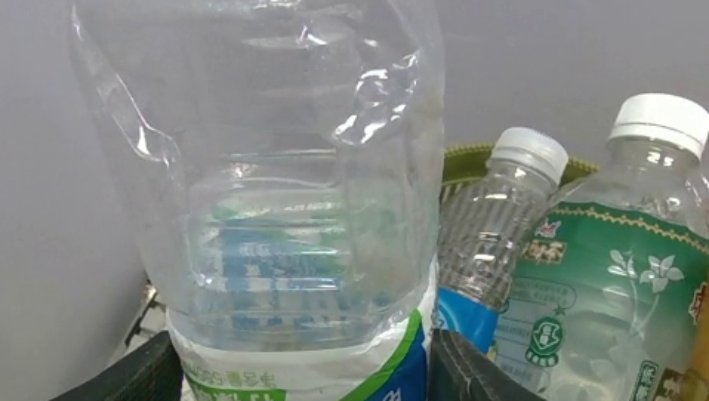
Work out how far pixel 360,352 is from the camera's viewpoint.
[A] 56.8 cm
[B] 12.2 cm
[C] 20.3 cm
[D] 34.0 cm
B

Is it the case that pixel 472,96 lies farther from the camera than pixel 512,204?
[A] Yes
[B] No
A

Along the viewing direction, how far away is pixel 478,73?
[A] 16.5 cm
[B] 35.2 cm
B

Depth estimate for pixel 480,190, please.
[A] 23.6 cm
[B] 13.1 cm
A

